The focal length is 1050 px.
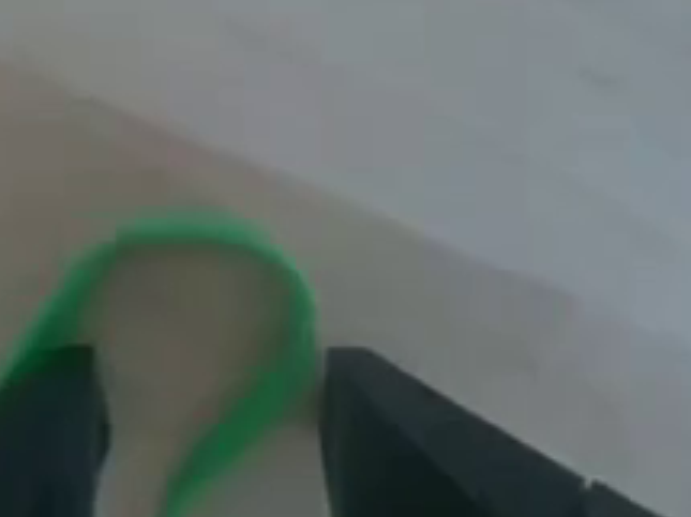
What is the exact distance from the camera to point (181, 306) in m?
0.107

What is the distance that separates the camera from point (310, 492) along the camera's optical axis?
4.45 inches

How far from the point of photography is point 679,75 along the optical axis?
12.2 centimetres

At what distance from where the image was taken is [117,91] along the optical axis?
0.103 m

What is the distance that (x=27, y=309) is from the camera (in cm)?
10.2

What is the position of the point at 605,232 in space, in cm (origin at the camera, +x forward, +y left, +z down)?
(12.1, -2.7, -0.3)

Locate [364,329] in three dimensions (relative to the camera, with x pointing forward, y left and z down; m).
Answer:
(0.114, -0.002, 0.007)

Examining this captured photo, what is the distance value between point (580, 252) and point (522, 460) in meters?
0.042

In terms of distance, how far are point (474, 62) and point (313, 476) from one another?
0.047 metres

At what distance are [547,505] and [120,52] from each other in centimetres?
5.9

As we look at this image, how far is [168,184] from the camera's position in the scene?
106mm

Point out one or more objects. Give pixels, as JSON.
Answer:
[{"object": "green band", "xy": [249, 412]}]

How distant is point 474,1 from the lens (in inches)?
4.50

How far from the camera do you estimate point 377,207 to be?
11.3cm
